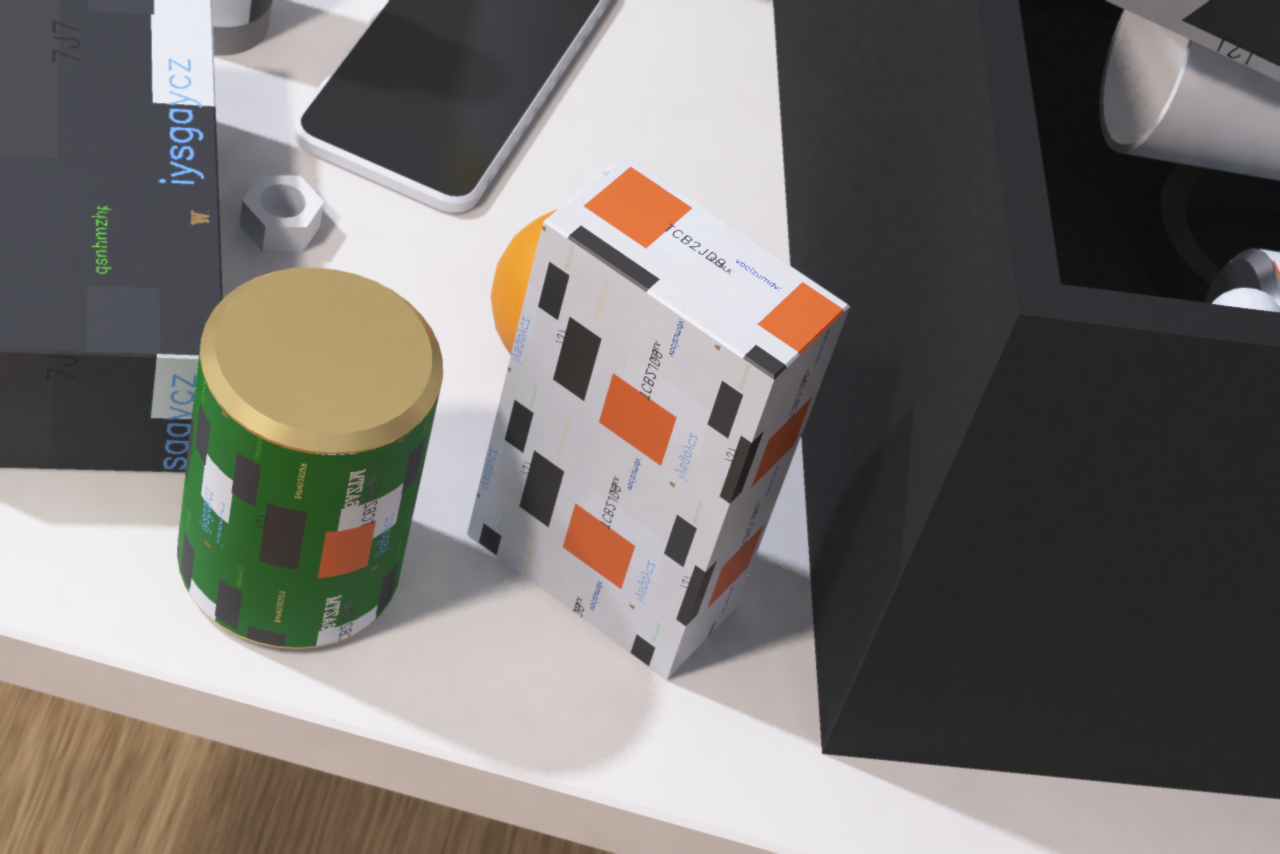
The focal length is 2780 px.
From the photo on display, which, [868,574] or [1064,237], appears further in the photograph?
[1064,237]

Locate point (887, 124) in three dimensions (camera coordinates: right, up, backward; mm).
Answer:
(83, 101, -930)

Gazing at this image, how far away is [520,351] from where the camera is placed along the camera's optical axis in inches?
34.36

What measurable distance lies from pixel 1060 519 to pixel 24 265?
344 millimetres

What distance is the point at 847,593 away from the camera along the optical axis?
910 mm

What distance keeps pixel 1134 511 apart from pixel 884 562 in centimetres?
8.5

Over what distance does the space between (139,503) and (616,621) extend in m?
0.164

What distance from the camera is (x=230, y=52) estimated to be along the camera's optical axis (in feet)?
3.518

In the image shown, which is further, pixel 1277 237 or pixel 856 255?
pixel 1277 237

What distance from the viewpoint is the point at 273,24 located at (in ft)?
3.573

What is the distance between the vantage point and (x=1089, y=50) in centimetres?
117.2

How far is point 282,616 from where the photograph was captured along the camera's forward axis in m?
0.885

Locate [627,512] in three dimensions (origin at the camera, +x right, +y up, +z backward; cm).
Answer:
(-0.4, -2.7, -88.6)

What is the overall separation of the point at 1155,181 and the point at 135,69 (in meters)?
0.416

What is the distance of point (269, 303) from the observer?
850mm

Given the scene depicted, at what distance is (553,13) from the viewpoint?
3.651 ft

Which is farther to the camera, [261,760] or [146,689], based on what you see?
[261,760]
